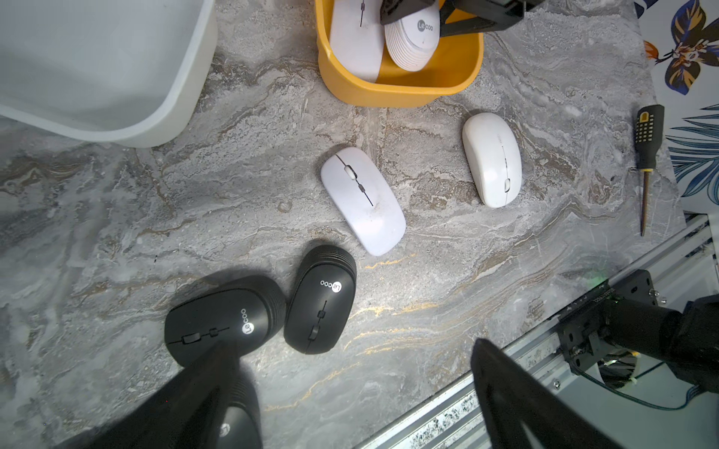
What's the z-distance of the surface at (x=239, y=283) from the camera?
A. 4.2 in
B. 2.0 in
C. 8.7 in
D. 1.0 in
C.

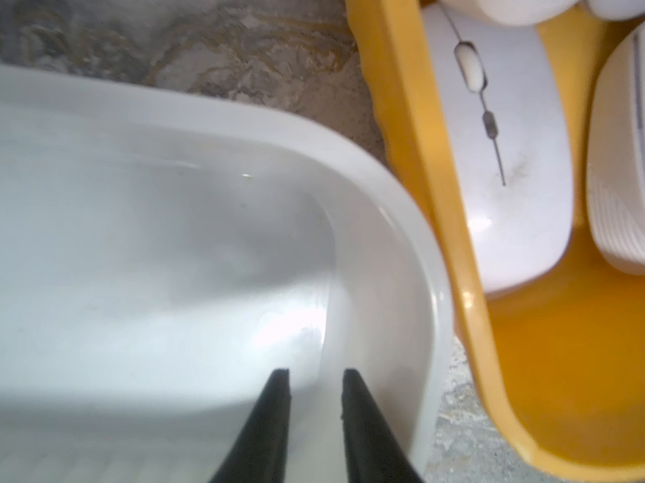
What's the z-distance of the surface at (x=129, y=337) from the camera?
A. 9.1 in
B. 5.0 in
B.

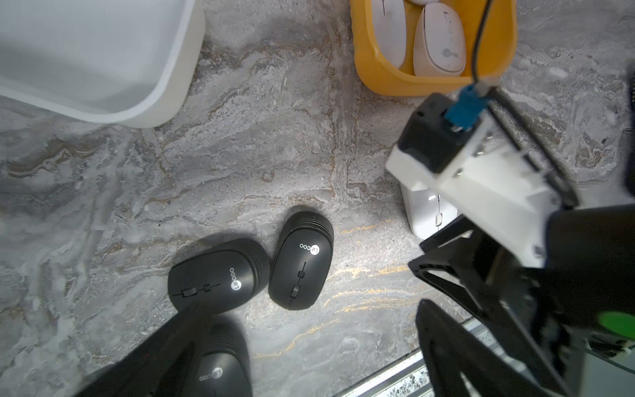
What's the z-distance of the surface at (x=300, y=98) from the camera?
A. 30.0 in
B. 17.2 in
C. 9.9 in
C.

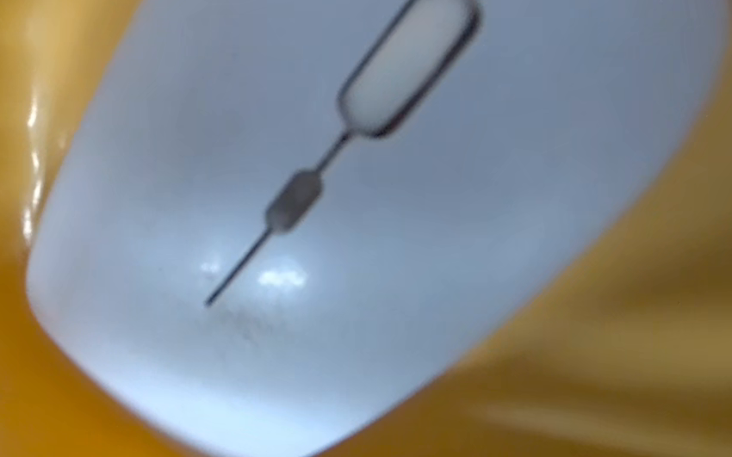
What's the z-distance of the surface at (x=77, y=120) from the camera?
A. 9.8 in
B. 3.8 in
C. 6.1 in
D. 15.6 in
B.

